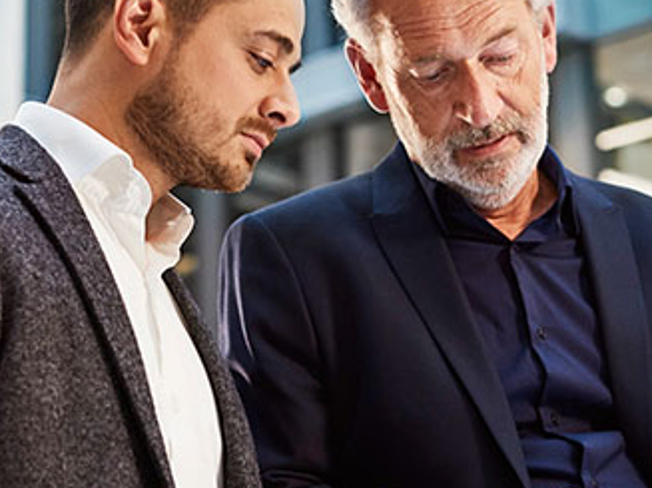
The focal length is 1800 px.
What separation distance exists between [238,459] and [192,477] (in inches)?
3.7

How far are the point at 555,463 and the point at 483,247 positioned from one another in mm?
341

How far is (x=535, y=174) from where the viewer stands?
8.72ft

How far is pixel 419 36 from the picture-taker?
2.49 m

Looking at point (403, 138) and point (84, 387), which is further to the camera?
point (403, 138)

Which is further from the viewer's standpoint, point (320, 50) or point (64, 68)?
point (320, 50)

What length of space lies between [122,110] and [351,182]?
2.22ft

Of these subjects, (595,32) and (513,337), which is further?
(595,32)

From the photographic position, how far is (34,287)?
177 centimetres

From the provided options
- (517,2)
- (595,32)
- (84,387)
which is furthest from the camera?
(595,32)

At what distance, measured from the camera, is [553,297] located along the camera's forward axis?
2.51m

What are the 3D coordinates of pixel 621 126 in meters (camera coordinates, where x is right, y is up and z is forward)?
(2.25, 0.90, 13.79)

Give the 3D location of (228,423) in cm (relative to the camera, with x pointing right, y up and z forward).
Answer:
(-11, -20, 205)

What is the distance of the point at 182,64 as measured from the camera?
208cm

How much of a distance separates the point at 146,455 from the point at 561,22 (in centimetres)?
1233

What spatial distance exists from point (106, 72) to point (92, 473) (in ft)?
1.76

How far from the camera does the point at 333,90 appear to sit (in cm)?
1531

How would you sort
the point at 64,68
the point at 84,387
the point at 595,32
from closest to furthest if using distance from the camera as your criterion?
the point at 84,387
the point at 64,68
the point at 595,32

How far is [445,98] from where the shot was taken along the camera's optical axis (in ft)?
8.17

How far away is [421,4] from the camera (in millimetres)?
2503

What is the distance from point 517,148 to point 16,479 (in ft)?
3.38

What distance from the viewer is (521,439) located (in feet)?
7.83

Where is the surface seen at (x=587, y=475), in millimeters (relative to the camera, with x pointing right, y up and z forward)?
(339, -300, 2345)
